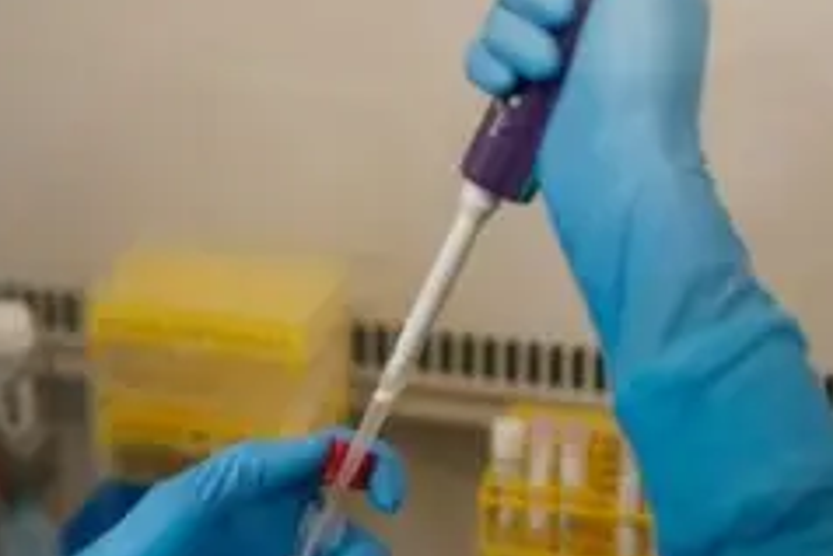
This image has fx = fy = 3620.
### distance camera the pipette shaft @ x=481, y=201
Looking through the camera, the pipette shaft @ x=481, y=201 is about 146 cm away.

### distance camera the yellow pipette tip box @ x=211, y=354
Looking through the camera, the yellow pipette tip box @ x=211, y=354 is about 167 cm away.

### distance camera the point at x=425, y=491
Looking through the camera, the point at x=425, y=491 is about 169 cm away.

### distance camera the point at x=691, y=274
Looking through the camera, the point at x=691, y=274 is about 133 cm away.

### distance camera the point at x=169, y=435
Looking through the camera, the point at x=169, y=435 is about 169 cm away.

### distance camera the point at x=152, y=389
Looking through the camera, the point at x=152, y=389 is about 170 cm away.

